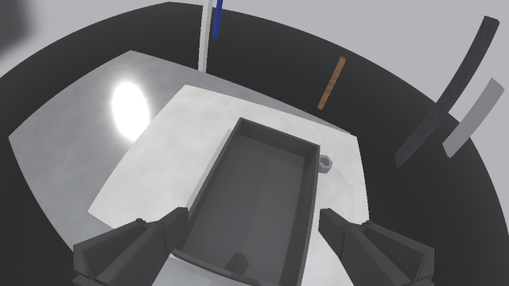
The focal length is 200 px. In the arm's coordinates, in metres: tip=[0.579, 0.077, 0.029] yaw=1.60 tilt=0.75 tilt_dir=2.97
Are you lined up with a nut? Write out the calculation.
Nut: at (326, 162)
Going straight down, the gripper lands at: (236, 250)
Error right in the image ≈ 0.165 m
Error up in the image ≈ 0.170 m
Image right, in the arm's axes = (cos(yaw), sin(yaw)) = (cos(1.60), sin(1.60)) = (-0.029, 1.000)
Image up, in the arm's axes = (-sin(yaw), cos(yaw)) = (-1.000, -0.029)
Move = error right · image right + error up · image up = 0.165 · (-0.029, 1.000) + 0.170 · (-1.000, -0.029) = (-0.175, 0.160) m
Goal = tip + move = (0.579, 0.077) + (-0.175, 0.160) = (0.404, 0.237) m
Distance to move = √((-0.175)² + 0.160²) = 0.237 m
Lined up (within 0.02 m)? 0.237 ≥ 0.02, so no
